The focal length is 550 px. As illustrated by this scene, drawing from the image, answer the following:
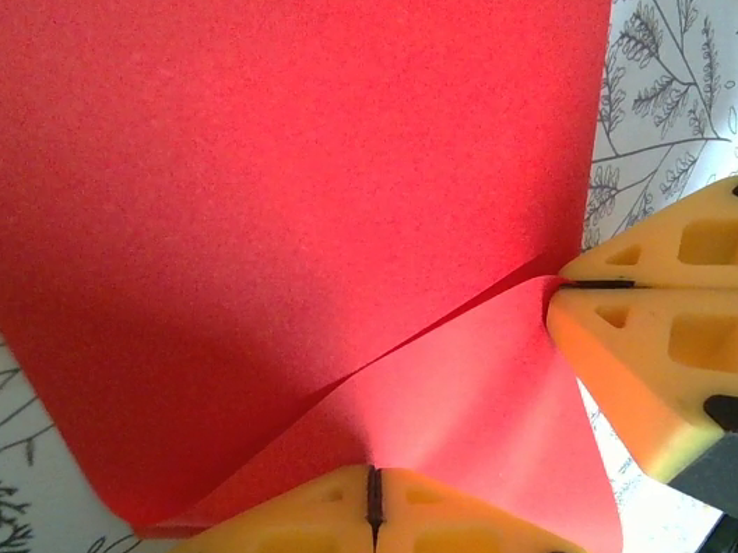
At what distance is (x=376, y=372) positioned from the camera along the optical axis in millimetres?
87

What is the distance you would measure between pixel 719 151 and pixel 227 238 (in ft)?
0.49

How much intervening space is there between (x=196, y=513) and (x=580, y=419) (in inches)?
4.10

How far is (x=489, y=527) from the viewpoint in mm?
68

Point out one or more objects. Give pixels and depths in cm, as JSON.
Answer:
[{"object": "broad flat panel", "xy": [259, 169], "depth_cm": 6.4}]

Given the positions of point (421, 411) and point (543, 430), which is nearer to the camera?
point (421, 411)

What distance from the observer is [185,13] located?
2.12 inches

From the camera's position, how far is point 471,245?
0.09 meters

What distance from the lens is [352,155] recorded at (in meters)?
0.07

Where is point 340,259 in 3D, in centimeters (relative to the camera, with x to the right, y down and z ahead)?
(-0.4, -0.2, 7.6)

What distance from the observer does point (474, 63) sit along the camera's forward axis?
81 mm

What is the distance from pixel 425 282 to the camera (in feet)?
0.29

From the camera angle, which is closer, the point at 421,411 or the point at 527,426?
the point at 421,411

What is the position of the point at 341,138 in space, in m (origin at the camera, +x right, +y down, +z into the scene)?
(-0.004, -0.018, 0.070)

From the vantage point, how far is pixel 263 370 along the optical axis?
73 millimetres

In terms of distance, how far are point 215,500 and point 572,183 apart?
85 millimetres

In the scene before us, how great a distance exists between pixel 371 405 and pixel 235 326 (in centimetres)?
3.0

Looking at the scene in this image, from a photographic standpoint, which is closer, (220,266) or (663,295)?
(220,266)
